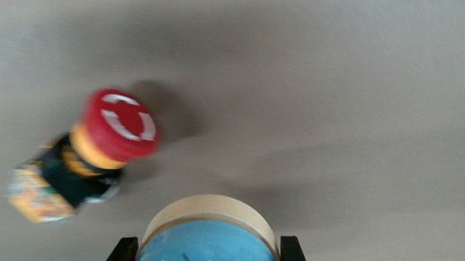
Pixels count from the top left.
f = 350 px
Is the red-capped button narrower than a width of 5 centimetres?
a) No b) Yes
b
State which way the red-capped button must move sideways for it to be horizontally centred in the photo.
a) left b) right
b
